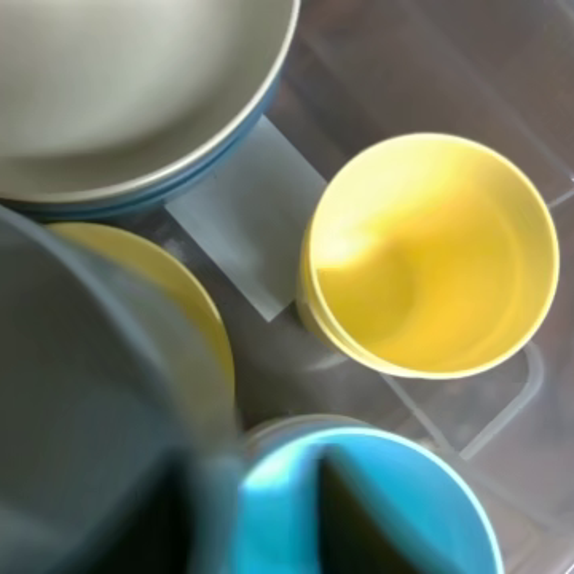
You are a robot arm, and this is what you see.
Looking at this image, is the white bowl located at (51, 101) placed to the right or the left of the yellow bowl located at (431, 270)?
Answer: left
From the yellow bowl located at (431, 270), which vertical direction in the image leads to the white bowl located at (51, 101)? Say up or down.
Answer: up
